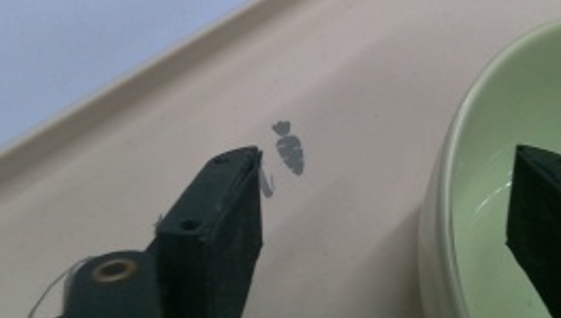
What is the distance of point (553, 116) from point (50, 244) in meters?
0.153

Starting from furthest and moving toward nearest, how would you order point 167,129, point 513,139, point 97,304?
1. point 167,129
2. point 513,139
3. point 97,304

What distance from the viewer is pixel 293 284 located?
0.141 m

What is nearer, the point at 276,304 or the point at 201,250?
the point at 201,250

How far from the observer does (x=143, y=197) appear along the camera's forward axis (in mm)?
149

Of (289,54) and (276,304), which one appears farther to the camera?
(289,54)

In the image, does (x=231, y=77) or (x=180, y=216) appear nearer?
(x=180, y=216)

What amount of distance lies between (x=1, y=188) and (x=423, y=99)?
14.0cm

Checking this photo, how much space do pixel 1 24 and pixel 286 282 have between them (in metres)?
0.134

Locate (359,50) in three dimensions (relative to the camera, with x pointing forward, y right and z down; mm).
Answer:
(176, 31, -42)

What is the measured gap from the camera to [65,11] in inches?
6.97

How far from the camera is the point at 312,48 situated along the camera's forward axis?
0.574ft

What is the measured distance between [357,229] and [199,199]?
8.2 cm

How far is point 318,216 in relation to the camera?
150mm

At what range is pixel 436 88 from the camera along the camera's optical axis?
0.565 feet

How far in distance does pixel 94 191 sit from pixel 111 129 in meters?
0.021

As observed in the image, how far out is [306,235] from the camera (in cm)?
14.7

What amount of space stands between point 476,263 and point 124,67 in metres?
0.138

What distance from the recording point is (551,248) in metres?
0.080

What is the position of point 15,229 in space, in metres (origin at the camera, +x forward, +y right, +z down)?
(0.143, -0.075, 0.020)

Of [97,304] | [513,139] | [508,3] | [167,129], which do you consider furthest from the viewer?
[508,3]

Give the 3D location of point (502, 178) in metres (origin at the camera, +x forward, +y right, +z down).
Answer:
(0.150, 0.076, 0.007)

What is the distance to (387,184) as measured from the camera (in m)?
0.156
